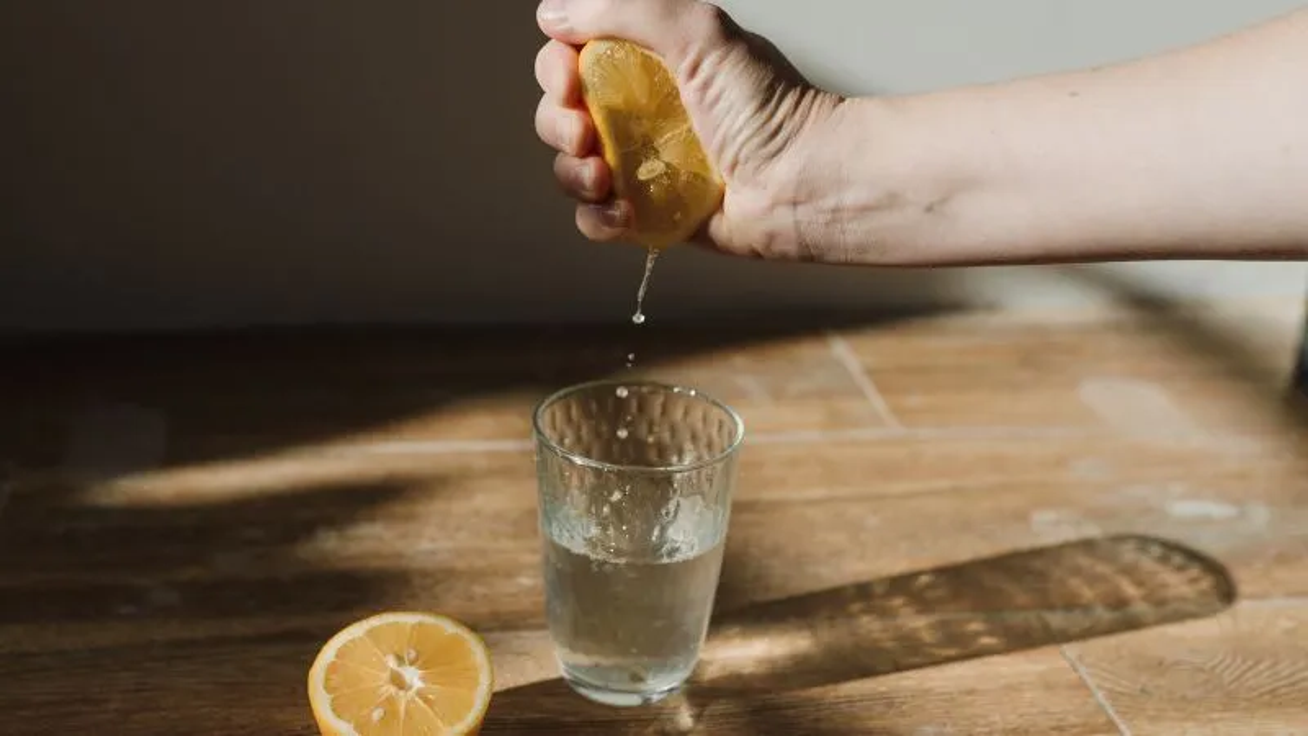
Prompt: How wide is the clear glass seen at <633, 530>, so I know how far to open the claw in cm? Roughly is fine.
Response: 7

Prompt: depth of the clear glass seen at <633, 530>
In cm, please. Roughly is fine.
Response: 81

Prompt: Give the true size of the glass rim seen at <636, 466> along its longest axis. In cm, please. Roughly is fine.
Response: 8

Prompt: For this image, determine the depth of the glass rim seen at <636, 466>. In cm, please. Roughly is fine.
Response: 81

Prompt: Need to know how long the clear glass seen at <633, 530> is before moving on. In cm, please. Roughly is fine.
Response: 12

